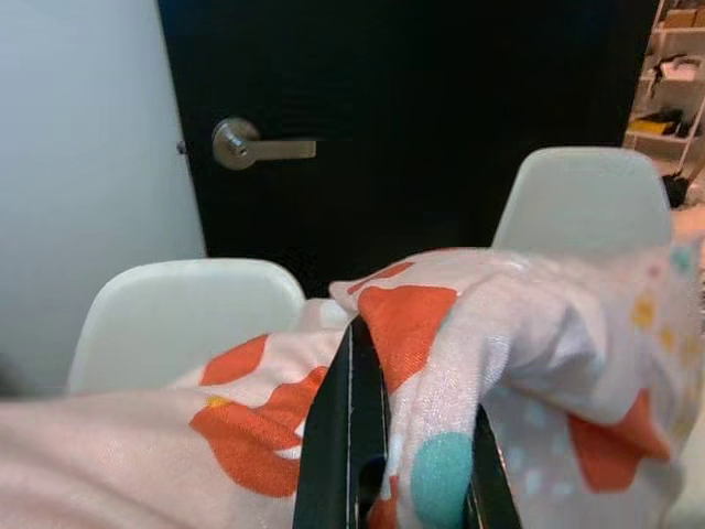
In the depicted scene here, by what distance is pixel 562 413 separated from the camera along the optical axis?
12.4cm

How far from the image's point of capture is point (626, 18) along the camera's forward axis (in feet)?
2.866

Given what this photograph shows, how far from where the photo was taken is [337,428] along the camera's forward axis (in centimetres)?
7.1

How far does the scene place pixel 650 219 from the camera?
0.872 meters

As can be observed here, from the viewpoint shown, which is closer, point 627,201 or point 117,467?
point 117,467

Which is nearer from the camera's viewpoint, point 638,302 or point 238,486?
point 238,486

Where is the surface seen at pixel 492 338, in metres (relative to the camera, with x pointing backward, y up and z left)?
(-0.078, -0.013, -0.024)

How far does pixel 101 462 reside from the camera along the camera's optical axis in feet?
0.339

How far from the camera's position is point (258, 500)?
0.316ft

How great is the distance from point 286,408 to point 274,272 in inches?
18.00

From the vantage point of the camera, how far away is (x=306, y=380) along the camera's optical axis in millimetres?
130

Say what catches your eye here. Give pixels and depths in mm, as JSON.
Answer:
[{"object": "pillow", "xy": [529, 332], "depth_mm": 87}]

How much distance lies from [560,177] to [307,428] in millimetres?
899

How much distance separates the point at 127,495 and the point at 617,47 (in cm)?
109.7

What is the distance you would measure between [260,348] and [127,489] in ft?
0.201

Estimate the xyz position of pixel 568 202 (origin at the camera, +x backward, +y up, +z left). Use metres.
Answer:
(-0.868, 0.118, -0.412)

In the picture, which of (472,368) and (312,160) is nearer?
(472,368)

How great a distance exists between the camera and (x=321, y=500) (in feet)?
0.209
